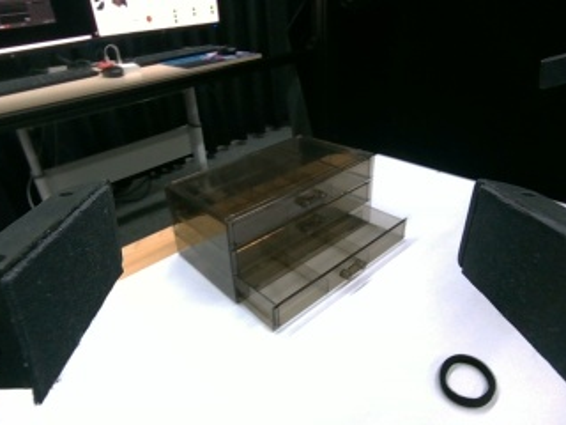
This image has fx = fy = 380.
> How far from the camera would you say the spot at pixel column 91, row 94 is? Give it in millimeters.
1056 millimeters
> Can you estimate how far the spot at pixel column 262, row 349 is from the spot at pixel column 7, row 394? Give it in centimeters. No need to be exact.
23 centimeters
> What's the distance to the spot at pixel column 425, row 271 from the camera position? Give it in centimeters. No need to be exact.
45 centimeters
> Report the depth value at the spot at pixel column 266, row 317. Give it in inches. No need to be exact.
15 inches
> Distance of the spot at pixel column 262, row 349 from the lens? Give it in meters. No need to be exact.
0.36 meters
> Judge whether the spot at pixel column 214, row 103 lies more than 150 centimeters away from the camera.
yes
